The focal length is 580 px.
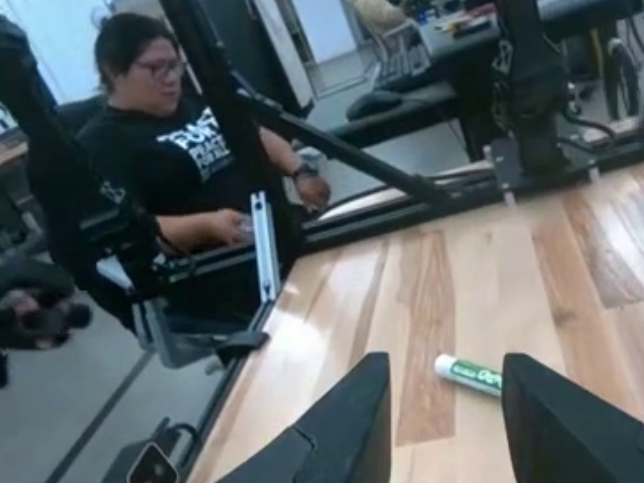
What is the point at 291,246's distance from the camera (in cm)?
82.7

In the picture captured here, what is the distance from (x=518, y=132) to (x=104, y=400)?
2363mm

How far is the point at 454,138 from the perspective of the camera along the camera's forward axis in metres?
1.15

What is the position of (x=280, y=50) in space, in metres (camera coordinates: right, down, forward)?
(-0.315, -1.542, 4.847)

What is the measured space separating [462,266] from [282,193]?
0.29 metres

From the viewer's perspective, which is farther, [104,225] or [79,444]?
[79,444]

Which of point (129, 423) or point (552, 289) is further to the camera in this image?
point (129, 423)

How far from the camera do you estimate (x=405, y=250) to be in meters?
0.72

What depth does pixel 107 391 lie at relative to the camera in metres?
2.65

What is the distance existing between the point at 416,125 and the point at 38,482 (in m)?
1.97

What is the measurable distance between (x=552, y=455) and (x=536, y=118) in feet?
2.23

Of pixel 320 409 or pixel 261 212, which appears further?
pixel 261 212

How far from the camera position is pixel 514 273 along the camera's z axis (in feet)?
1.87

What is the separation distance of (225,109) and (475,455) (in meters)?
0.53

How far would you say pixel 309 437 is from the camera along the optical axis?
7.2 centimetres

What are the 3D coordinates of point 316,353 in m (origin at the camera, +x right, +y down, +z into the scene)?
(-0.004, 0.114, 0.584)

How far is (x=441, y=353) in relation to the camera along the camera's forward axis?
50.0cm

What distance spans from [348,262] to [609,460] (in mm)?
693

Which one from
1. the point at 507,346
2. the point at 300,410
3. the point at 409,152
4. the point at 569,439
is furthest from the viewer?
the point at 409,152

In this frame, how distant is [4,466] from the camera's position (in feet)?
7.97

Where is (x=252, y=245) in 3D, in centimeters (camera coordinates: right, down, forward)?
(-9.8, 0.6, 85.7)

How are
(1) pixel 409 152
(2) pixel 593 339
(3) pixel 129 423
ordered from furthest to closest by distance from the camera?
(3) pixel 129 423
(1) pixel 409 152
(2) pixel 593 339

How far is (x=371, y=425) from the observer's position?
0.07 meters
